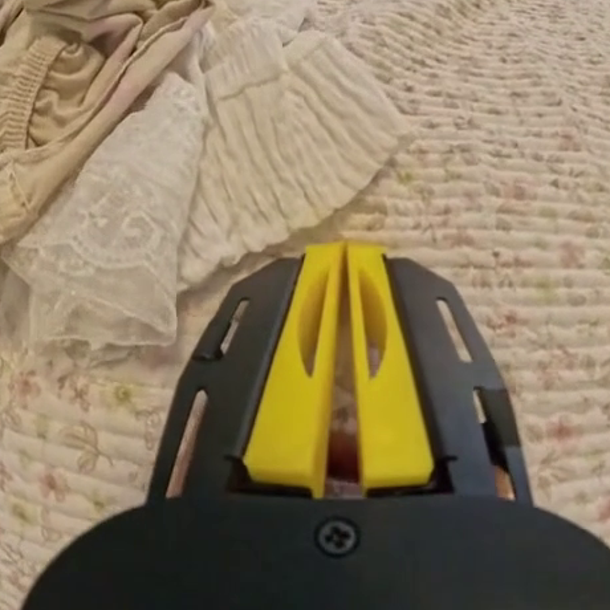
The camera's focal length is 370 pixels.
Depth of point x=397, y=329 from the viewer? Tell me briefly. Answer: Approximately 90 mm.
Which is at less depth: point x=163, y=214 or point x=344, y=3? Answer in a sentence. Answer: I'd say point x=163, y=214.
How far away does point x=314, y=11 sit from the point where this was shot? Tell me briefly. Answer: Somewhere near 210 mm.
